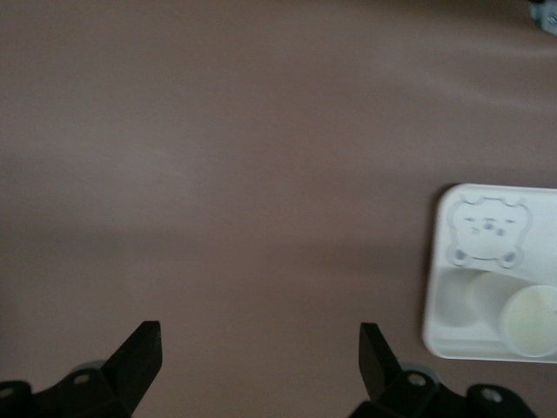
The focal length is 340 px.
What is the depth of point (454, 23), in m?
0.39
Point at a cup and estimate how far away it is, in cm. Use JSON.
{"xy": [517, 306], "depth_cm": 34.2}
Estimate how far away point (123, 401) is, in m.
0.12
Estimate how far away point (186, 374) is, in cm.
43.5
